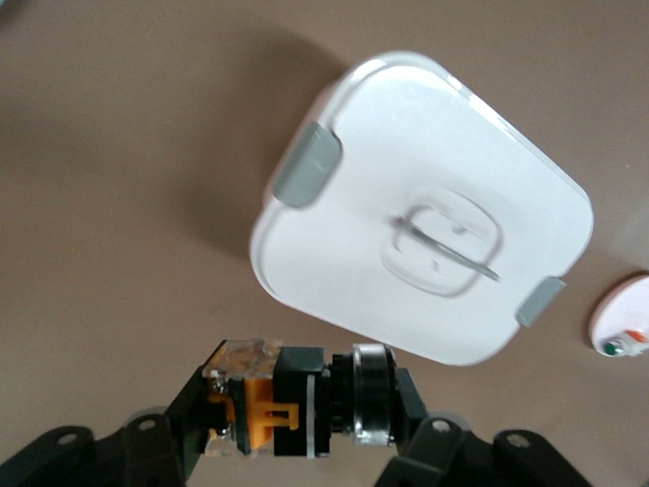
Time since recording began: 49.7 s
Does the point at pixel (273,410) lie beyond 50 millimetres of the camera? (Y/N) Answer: Y
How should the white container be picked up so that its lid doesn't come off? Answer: Support it by its sides or base and keep the grey clips fastened.
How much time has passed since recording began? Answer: 49.7 seconds
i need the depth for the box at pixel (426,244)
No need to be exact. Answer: The depth is 368 millimetres.
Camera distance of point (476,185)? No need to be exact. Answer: Somewhere near 353 millimetres.
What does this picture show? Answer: A white lidded container with grey clips sits on a plain brown surface, with a black and orange device near the gripper's dark fingers and part of a small pale dish at the right edge.
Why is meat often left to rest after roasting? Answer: Resting helps the meat keep its juices when it is cut.
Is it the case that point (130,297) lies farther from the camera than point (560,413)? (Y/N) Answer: N
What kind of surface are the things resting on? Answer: They are on a plain, smooth brownish surface.
